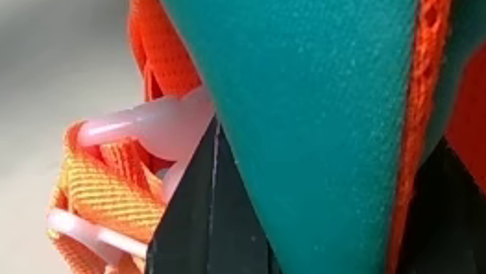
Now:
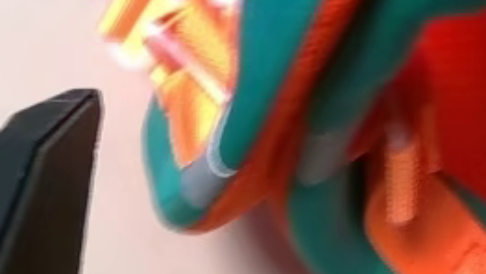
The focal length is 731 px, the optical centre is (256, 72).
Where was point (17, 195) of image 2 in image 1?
on the gripper
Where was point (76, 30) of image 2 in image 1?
[40, 237]
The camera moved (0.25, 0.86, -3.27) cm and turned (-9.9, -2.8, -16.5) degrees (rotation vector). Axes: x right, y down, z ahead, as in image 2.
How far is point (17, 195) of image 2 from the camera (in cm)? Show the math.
In image 1: it moves with the camera, so can't triangulate
Depth by eye ≈ 9.1 cm
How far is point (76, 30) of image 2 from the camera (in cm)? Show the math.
In image 1: (40, 237)
Lens distortion: small
With the camera's turn undone = (40, 237) rotated by (9.9, 2.8, 16.5) degrees = (62, 48)
Parallax in y = 48 - 30 = 18 px
Pixels from centre = 48 - 72 = -24 px
Depth = (focal length * move down - pixels from centre * move ahead) / parallax = (731 * 0.86 - (-24) * (-3.27)) / 18 = (628.66 - 78.48) / 18 = 550.18 / 18 = 30.6 cm
